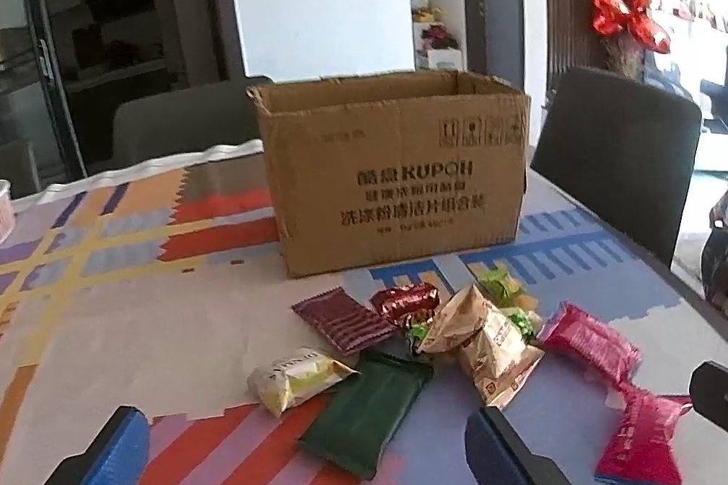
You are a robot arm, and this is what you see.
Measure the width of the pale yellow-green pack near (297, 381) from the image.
29 mm
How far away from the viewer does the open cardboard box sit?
348 mm
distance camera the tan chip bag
256 mm
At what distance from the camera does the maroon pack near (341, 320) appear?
332 mm
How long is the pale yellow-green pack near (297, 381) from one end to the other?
55 mm
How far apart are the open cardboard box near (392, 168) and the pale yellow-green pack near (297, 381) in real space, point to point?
189 mm
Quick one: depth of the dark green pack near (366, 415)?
258 mm
